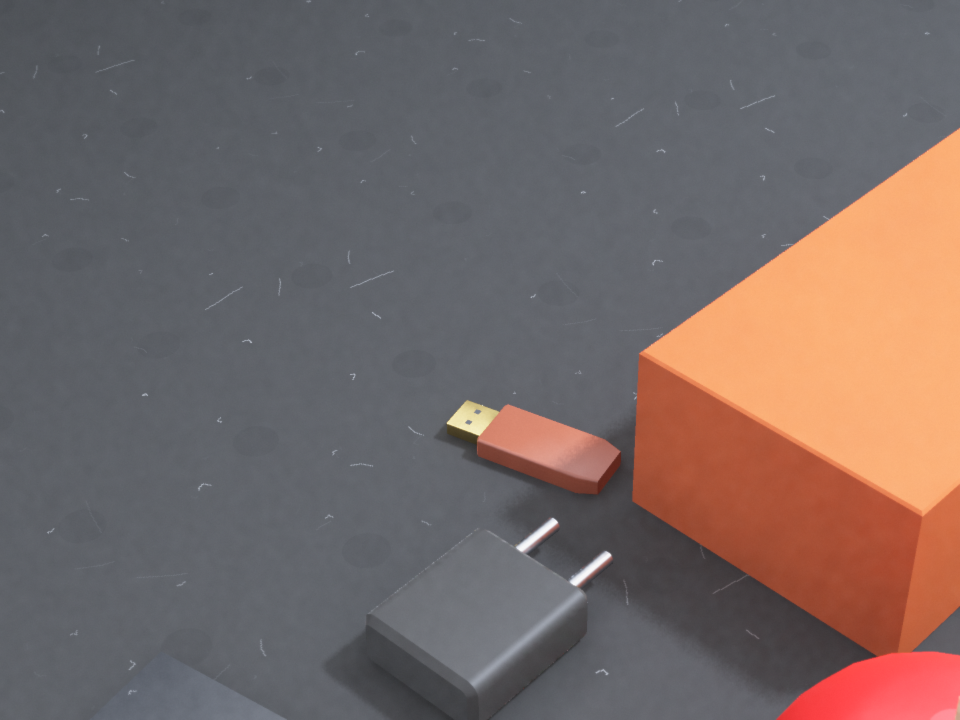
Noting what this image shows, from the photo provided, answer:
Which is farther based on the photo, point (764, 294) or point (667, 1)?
point (667, 1)

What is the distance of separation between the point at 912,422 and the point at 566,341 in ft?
0.472

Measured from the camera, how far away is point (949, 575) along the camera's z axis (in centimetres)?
48.8

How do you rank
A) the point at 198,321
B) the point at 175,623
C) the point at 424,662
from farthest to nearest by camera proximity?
the point at 198,321 → the point at 175,623 → the point at 424,662

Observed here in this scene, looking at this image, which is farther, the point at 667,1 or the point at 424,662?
the point at 667,1

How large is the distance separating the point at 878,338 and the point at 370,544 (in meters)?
0.150

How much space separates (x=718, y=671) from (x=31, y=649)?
18.0 cm

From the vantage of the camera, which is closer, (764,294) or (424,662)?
(424,662)

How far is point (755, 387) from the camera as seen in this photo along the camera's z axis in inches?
19.33

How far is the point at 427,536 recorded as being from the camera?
20.87 inches

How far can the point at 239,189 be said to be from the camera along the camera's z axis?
0.664 meters

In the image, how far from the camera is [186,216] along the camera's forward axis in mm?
652

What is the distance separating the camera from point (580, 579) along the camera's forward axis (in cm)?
50.2

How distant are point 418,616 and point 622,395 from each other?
0.122 meters

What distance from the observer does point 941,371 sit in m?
0.495

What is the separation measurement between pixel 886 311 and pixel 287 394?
0.182 m

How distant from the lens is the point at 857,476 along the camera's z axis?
465 millimetres

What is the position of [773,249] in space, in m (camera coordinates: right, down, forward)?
(0.098, -0.037, 0.631)

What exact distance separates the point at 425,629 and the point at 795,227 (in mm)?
230

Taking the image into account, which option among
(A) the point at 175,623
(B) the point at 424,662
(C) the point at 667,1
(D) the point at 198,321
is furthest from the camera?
(C) the point at 667,1

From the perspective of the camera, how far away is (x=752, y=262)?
626 mm

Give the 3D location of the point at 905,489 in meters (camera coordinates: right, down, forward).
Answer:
(0.103, 0.031, 0.461)

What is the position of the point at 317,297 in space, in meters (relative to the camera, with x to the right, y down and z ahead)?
(-0.053, -0.020, 0.615)
